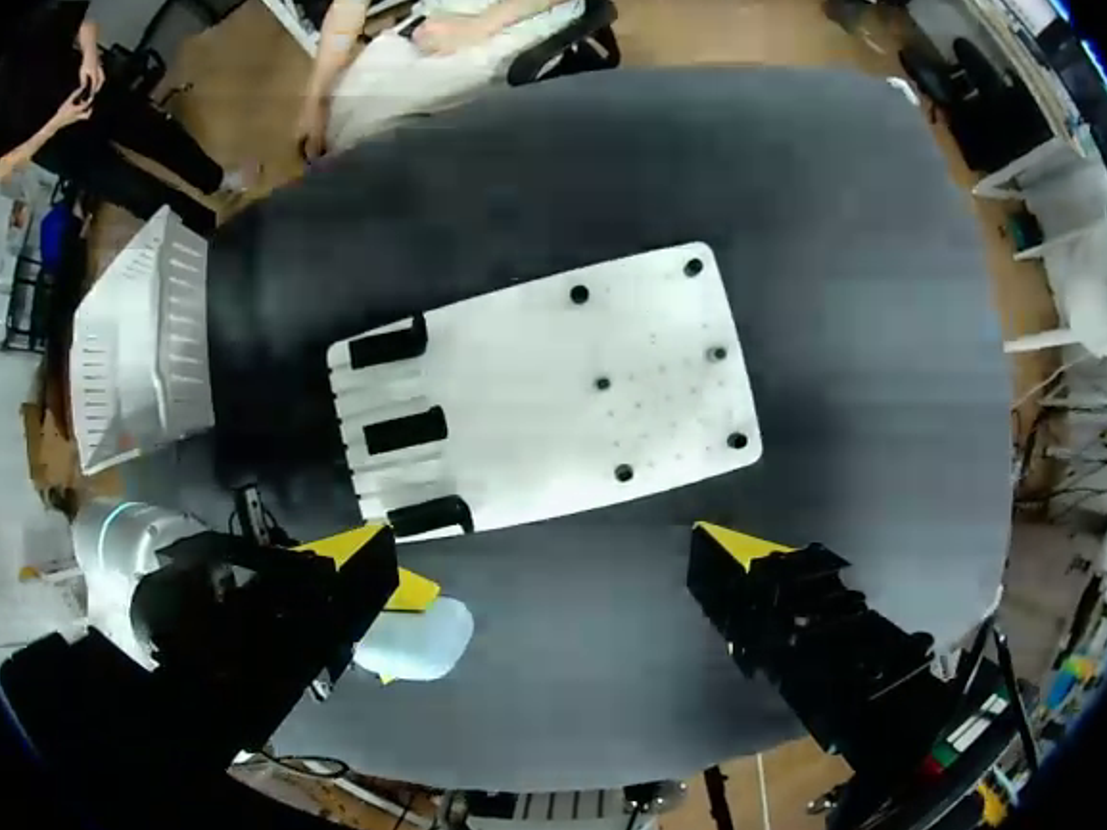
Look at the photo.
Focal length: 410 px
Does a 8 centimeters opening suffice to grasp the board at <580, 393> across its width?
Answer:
no
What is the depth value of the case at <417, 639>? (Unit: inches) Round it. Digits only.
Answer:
5
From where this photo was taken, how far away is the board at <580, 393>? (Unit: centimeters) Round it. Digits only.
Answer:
27
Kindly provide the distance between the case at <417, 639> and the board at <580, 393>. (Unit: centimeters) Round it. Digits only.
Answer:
18
